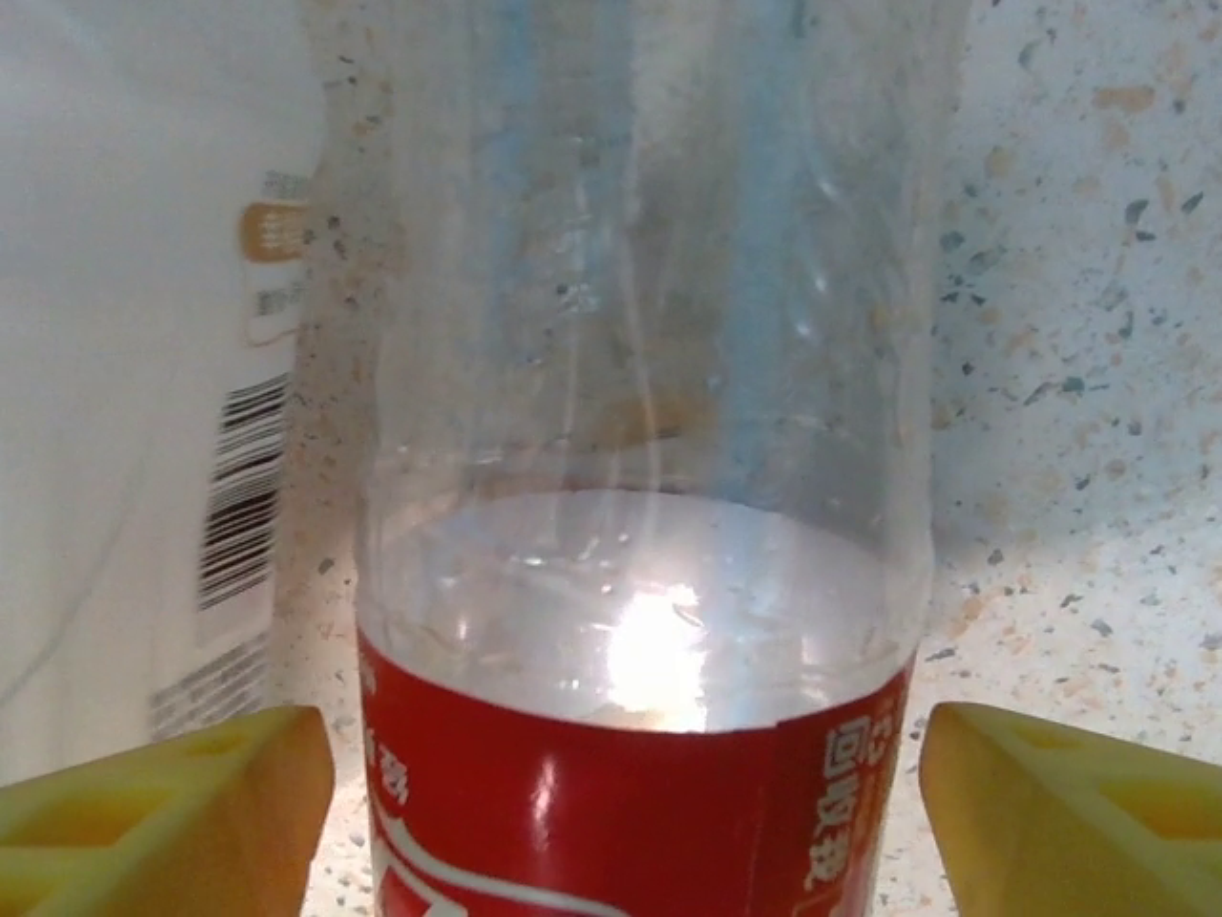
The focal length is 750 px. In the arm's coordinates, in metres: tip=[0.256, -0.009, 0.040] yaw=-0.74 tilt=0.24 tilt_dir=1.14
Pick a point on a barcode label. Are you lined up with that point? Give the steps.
Barcode label: at (243, 562)
Going straight down, the gripper lands at: (637, 633)
Error right in the image ≈ -0.066 m
Error up in the image ≈ 0.011 m
Image right, in the arm's axes = (cos(yaw), sin(yaw)) = (cos(-0.74), sin(-0.74)) = (0.738, -0.674)
Image up, in the arm's axes = (-sin(yaw), cos(yaw)) = (0.674, 0.738)
Move = error right × image right + error up × image up = -0.066 × (0.738, -0.674) + 0.011 × (0.674, 0.738) = (-0.041, 0.053) m
New position = tip + move = (0.256, -0.009) + (-0.041, 0.053) = (0.215, 0.044) m
Length of the move = √((-0.041)² + 0.053²) = 0.067 m
Lined up (within 0.02 m)? 0.067 ≥ 0.02, so no
